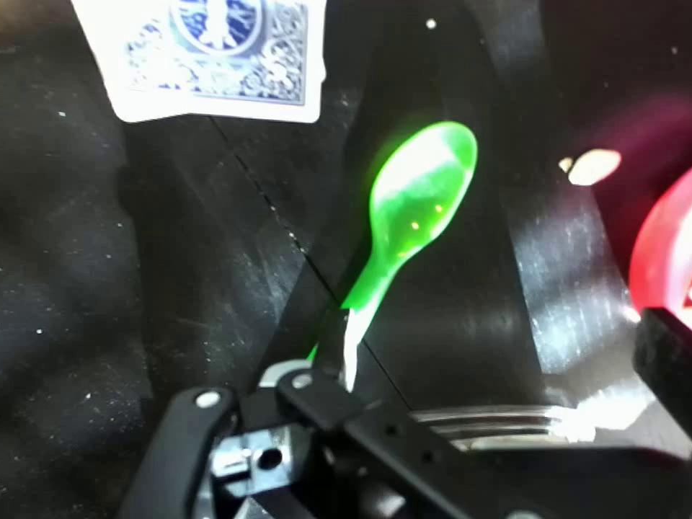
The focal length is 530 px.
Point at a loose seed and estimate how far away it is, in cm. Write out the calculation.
Location: (594, 168)
Edge pixels: (568, 180), (618, 152)
Apparent size = √((618 - 568)² + (180 - 152)²) = 57 px
Actual size ≈ 2.3 cm
Depth = focal length · actual size / apparent size = 530 · 2.3 / 57 = 21.4 cm
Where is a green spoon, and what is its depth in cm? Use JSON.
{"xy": [421, 194], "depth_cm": 19.5}
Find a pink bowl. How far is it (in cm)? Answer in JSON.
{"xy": [655, 238], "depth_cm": 21.8}
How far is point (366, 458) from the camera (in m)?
0.09
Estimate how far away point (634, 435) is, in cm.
30.0
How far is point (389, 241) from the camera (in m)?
0.20
